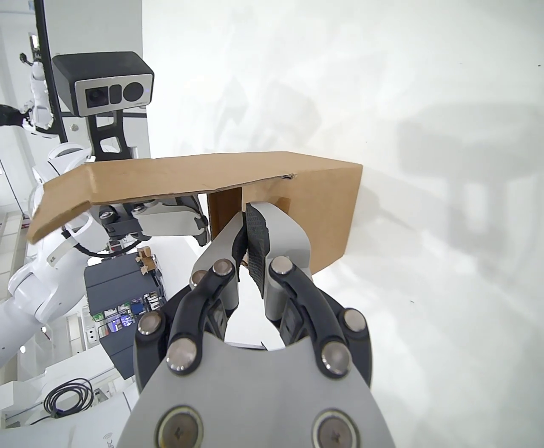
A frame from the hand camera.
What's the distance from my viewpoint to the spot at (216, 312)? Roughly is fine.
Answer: 8 cm.
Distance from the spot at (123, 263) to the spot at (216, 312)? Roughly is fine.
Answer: 510 cm.
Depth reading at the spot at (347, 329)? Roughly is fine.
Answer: 7 cm.
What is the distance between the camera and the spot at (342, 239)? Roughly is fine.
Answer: 17 cm.
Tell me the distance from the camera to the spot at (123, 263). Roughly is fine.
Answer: 418 cm.
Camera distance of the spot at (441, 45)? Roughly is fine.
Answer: 10 cm.
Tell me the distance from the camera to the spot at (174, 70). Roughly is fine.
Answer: 36 cm.
